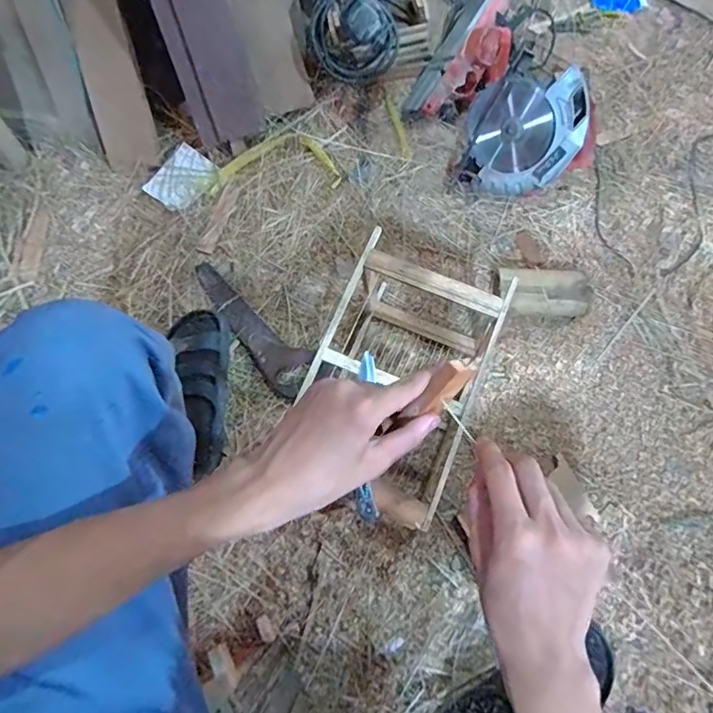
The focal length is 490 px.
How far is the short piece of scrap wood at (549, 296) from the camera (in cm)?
89.9
